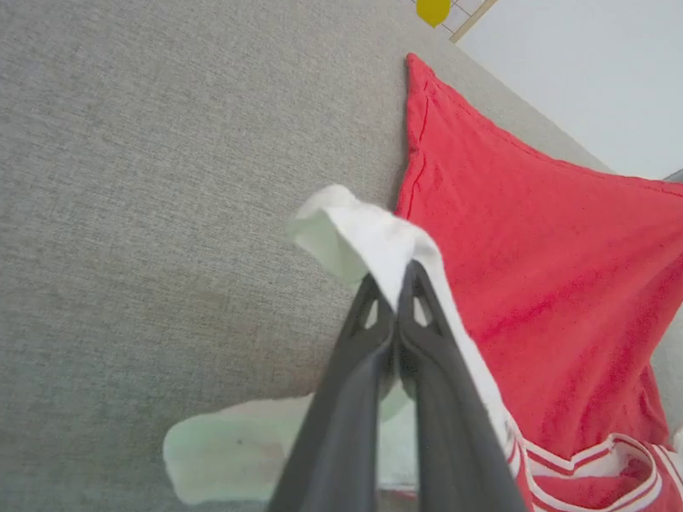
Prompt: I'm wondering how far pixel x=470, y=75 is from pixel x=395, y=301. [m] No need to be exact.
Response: 0.37 m

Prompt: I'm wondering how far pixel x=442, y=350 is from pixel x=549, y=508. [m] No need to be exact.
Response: 0.20 m

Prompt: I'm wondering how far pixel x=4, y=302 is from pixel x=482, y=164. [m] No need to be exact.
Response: 0.27 m

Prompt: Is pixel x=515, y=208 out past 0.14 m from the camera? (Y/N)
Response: Y

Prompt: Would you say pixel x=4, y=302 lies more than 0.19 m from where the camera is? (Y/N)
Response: N

